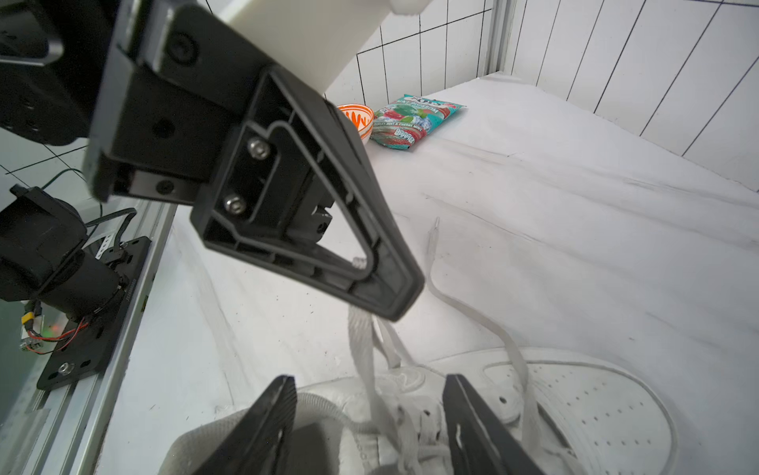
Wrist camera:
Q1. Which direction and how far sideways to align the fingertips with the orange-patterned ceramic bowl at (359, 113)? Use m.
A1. Left by 0.019 m.

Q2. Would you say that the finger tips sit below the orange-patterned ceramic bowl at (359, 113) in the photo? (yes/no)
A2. Yes.

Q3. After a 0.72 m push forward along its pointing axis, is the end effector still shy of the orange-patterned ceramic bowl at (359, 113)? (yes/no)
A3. No.

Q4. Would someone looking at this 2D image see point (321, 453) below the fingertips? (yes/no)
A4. Yes.

